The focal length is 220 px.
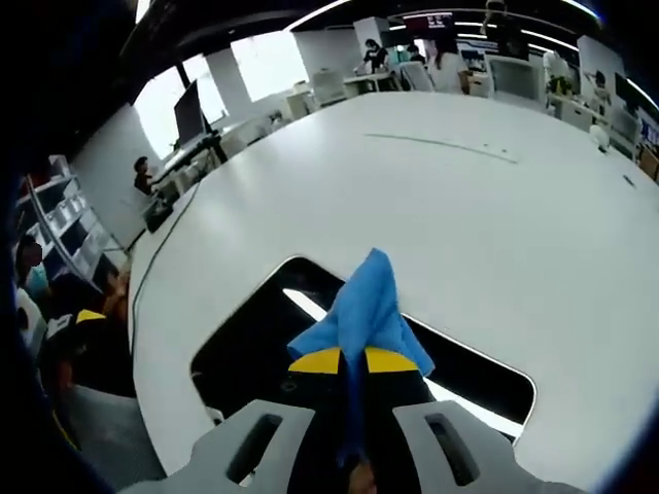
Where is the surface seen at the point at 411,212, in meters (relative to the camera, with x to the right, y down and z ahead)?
(0.070, -0.040, 0.211)

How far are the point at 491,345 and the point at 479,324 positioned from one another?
0.059 ft

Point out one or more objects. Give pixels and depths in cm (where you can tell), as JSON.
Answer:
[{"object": "cloth", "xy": [362, 309], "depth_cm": 11.5}, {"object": "mirror", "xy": [257, 340]}, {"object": "white table", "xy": [432, 196], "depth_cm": 22.1}]

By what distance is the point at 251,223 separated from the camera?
0.275m

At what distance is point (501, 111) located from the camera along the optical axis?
43.2 cm

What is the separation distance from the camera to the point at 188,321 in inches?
7.35

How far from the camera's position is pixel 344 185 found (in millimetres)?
277

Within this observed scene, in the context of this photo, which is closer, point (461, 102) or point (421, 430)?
point (421, 430)

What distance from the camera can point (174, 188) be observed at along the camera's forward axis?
1628mm

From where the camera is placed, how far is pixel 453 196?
21.4 cm

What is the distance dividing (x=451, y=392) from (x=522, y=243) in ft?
0.482

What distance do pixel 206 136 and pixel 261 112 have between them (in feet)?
13.821

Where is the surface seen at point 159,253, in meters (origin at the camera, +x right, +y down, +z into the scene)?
(-0.369, 0.004, 0.322)

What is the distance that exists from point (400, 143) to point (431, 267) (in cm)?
26.8

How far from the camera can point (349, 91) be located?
2.796m

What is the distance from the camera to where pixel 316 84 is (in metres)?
2.641

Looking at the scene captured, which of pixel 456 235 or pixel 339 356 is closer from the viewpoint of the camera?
pixel 339 356

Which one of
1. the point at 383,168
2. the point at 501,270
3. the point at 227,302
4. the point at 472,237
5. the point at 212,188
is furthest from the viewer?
the point at 212,188
